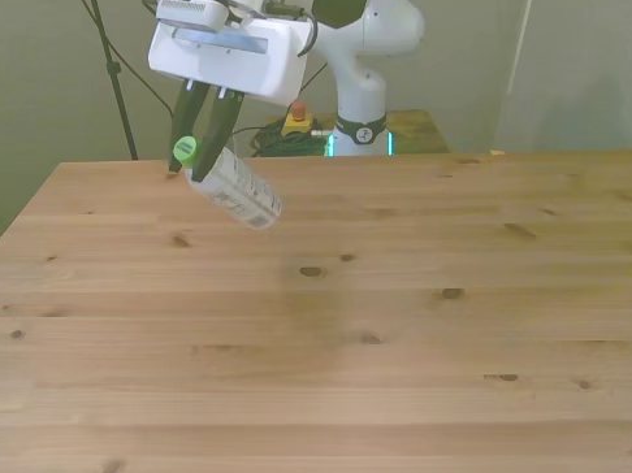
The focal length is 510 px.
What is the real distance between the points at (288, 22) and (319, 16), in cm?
14.5
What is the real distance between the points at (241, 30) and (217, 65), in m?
0.042
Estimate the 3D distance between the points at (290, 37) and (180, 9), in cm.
15.2
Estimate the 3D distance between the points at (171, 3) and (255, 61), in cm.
14.5
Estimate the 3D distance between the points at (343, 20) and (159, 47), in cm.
22.0
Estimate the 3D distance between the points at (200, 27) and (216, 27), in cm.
2.3
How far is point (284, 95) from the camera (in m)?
0.486
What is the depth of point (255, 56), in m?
0.493
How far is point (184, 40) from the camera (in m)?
0.552
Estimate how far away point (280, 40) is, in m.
0.478
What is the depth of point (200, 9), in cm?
54.0
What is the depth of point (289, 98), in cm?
49.4
